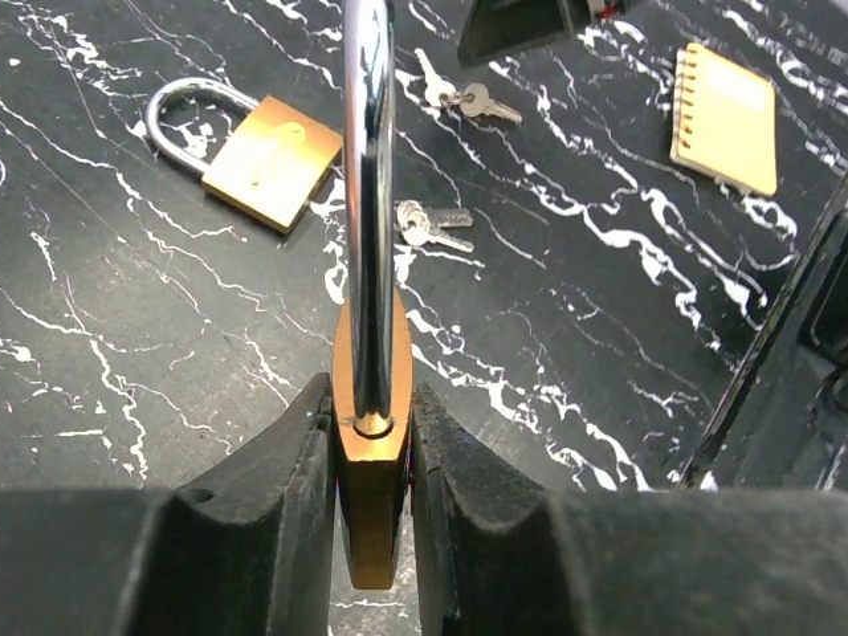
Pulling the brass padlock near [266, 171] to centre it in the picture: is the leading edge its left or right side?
Right.
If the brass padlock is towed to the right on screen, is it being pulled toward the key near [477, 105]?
Yes.
